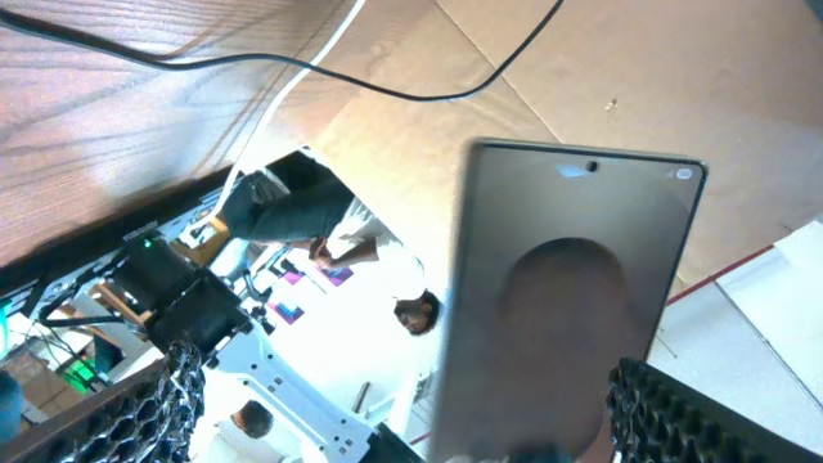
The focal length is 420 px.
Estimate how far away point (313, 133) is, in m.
0.873
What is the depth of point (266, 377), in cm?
44.5
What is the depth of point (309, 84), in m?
0.576
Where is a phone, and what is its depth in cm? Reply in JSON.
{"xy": [579, 214], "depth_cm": 12.3}
